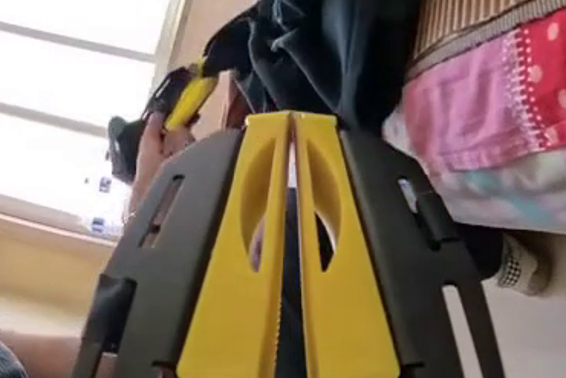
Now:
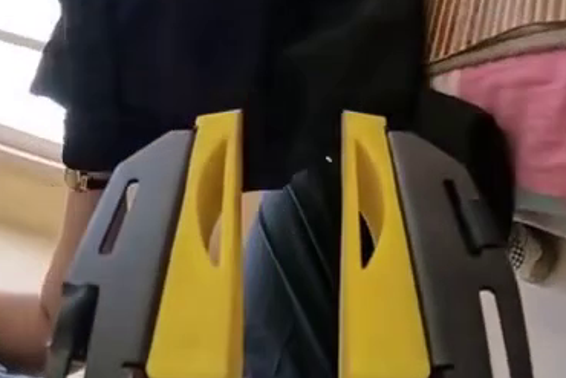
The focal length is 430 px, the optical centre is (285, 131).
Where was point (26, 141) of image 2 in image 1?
[31, 211]
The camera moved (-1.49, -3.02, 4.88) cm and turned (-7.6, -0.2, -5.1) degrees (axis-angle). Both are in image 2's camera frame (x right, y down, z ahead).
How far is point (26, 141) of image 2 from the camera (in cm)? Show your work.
Same point in image 1: (31, 211)
Lens distortion: too large to triangulate
Depth ~ 177.6 cm
